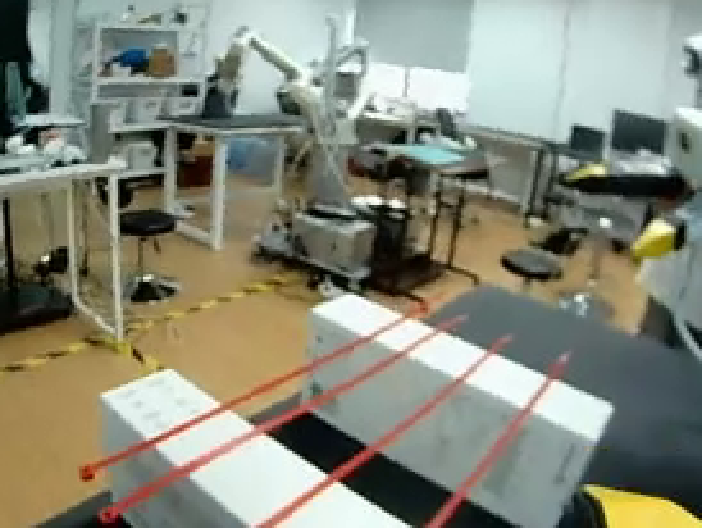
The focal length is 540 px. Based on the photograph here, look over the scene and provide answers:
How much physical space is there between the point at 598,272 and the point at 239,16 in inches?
165.11

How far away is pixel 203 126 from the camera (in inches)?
118.33

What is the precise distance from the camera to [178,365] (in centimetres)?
197.7

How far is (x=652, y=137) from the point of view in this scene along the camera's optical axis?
12.793ft

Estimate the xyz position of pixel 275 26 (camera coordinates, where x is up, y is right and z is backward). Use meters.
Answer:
(2.600, -0.760, -5.512)

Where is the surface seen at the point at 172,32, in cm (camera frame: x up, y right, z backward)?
(218.0, -159.6, -453.6)

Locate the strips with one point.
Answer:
(339, 475)

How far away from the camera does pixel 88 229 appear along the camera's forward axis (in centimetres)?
331.3

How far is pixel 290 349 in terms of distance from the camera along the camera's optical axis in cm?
221.8

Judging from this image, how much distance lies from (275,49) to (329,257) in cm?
115.2

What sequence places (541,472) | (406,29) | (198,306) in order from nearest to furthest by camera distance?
(541,472) → (198,306) → (406,29)

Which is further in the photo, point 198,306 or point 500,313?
point 198,306

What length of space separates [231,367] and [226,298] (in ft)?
2.165

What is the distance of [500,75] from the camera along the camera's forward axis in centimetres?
529.9

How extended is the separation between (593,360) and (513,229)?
404.4 centimetres

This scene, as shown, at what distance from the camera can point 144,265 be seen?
2874mm

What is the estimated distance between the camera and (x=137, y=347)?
2.055 m

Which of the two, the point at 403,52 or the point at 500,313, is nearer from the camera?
the point at 500,313
